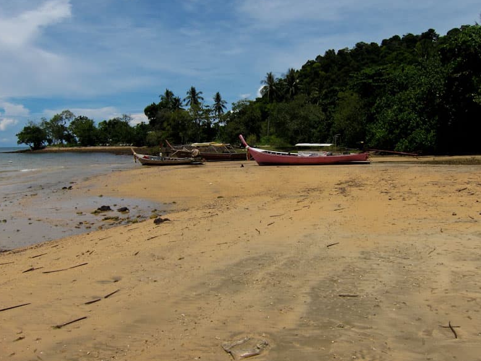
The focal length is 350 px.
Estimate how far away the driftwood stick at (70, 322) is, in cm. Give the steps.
Opposite edges: (53, 328), (87, 317)
Actual span ≈ 33.9 cm
Apparent span = √((87 - 53)² + (328 - 317)²) = 36 px
Depth = focal length · actual span / apparent span = 350 · 33.9 / 36 = 329.6 cm
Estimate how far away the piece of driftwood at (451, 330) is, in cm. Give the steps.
Opposite edges: (442, 325), (457, 338)
Actual span ≈ 16.8 cm
Apparent span = √((457 - 442)² + (338 - 325)²) = 20 px
Depth = focal length · actual span / apparent span = 350 · 16.8 / 20 = 294.0 cm
